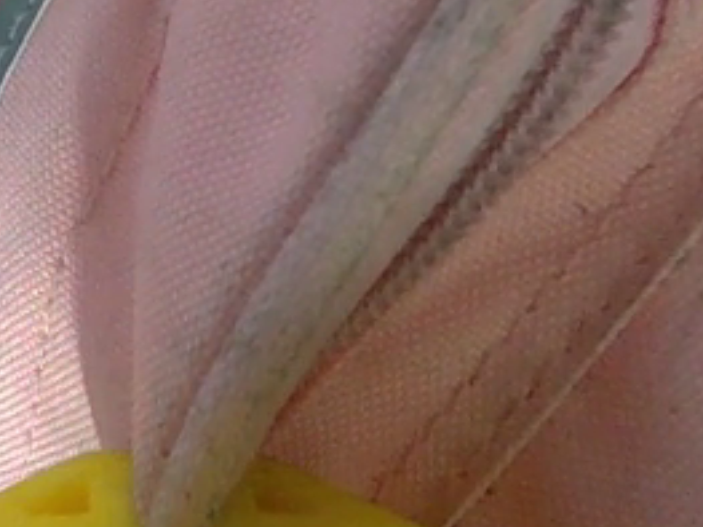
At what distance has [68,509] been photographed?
0.264 feet

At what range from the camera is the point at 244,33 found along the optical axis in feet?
0.272

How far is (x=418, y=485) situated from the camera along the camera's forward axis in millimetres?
95

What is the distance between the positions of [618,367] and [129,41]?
51mm

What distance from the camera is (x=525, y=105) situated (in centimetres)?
7.8

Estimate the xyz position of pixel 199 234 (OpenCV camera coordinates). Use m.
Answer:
(-0.011, -0.002, 0.079)

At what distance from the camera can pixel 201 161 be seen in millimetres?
81

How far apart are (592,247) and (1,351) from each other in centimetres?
5.6

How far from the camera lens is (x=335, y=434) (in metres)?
0.090

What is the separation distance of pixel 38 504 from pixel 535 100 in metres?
0.048

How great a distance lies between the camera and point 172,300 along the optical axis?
0.259ft

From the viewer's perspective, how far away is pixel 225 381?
75 mm

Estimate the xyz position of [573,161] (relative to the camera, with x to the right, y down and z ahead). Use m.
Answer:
(0.017, -0.008, 0.088)

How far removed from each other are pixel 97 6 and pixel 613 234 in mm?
50

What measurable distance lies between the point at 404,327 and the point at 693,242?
0.093ft

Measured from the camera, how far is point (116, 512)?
81mm

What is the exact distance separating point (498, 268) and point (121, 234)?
3.2 centimetres

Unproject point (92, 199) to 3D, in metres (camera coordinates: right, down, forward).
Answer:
(-0.024, -0.006, 0.095)
